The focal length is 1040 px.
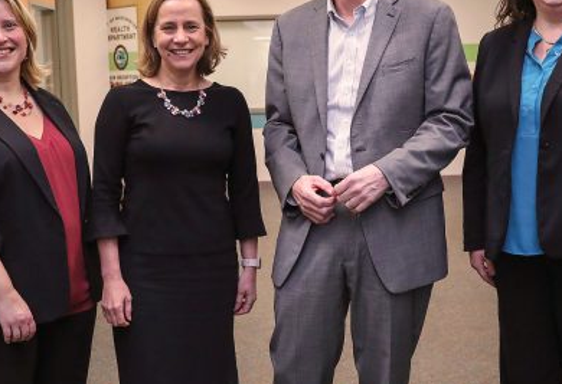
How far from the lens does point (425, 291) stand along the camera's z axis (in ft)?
8.85

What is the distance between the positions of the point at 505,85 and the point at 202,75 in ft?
2.55

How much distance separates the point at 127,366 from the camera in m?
2.64

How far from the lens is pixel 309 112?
8.72 ft

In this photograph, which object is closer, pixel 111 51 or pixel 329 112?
pixel 329 112

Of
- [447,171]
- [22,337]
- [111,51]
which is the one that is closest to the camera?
[22,337]

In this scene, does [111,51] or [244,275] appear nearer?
[244,275]

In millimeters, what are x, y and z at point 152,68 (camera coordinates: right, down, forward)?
(-316, -305, 2668)

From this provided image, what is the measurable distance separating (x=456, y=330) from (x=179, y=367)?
3.28 metres

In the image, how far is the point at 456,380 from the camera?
4.62 metres

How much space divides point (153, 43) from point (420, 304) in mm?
942

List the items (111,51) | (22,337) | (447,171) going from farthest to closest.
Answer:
(447,171), (111,51), (22,337)

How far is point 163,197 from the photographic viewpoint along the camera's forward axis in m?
2.59

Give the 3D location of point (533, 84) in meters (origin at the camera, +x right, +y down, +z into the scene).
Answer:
(0.62, -0.27, 2.53)

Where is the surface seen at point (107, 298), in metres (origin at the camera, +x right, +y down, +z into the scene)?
(-0.42, 0.26, 2.60)

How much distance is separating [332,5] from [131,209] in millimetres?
727

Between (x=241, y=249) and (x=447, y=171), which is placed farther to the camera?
(x=447, y=171)

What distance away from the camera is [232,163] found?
8.99 feet

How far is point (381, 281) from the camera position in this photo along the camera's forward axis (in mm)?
2598

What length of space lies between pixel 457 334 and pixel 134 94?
337 centimetres

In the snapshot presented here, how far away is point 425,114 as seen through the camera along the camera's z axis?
263cm

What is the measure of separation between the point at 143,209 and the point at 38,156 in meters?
0.27

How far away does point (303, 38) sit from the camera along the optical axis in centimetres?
270
